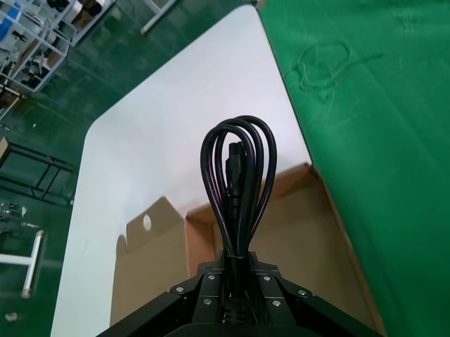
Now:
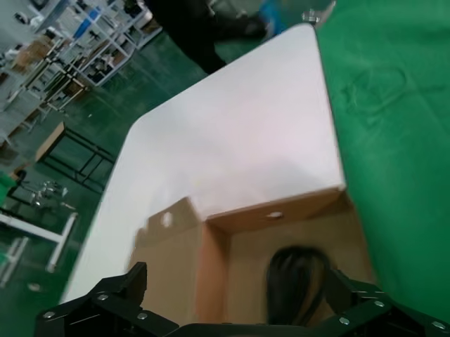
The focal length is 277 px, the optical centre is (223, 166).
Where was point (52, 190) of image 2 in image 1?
[8, 212]
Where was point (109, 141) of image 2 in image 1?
[62, 149]
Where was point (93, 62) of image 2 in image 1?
[24, 66]
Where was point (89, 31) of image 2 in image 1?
[12, 32]
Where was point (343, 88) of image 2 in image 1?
[293, 66]
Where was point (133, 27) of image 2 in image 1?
[62, 21]
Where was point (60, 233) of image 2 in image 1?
[29, 255]
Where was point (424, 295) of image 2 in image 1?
[391, 244]
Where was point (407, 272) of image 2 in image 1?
[375, 227]
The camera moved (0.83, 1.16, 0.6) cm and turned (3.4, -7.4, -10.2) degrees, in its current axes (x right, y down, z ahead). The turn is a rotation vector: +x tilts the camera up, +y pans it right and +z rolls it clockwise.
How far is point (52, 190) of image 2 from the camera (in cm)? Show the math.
Match in image 1: (8, 212)
Lens distortion: small
Corrected for the turn = (8, 212) rotated by (-3.4, 7.4, 10.2) degrees = (53, 191)
Disparity in x = 53 - 52 = 1 px, too small to triangulate
Depth by eye ~ 297.4 cm
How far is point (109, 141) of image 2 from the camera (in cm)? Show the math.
Match in image 1: (62, 149)
Lens distortion: small
Corrected for the turn = (62, 149) rotated by (-3.4, 7.4, 10.2) degrees = (111, 143)
Disparity in x = 111 - 109 = 2 px, too small to triangulate
Depth by eye ~ 265.3 cm
